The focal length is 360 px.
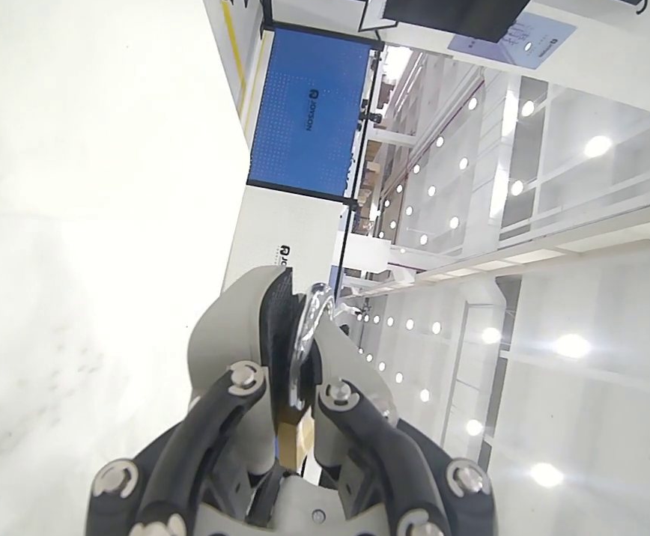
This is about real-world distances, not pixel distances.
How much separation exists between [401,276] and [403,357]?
1482 mm

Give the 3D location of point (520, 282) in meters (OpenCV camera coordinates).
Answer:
(2.480, 0.190, 4.680)

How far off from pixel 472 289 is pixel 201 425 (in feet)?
18.581

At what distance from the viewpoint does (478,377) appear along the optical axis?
489.7cm

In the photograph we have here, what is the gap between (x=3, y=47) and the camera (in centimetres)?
14.1

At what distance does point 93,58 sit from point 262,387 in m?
0.226

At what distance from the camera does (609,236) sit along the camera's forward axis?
11.915 feet

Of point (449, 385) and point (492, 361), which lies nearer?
point (492, 361)

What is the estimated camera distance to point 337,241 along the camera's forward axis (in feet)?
10.614

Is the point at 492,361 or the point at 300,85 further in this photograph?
the point at 492,361

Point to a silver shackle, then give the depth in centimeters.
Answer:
(314, 314), 11.4 centimeters

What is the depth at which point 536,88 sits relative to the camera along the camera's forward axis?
4600 mm

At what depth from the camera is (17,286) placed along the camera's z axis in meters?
0.171

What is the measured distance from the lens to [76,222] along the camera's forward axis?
21.2 cm

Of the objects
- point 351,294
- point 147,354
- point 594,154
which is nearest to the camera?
point 147,354

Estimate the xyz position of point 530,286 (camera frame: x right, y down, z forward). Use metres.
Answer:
(2.527, 0.229, 4.520)

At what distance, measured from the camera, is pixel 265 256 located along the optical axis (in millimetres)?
3166

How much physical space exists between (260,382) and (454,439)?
19.011ft
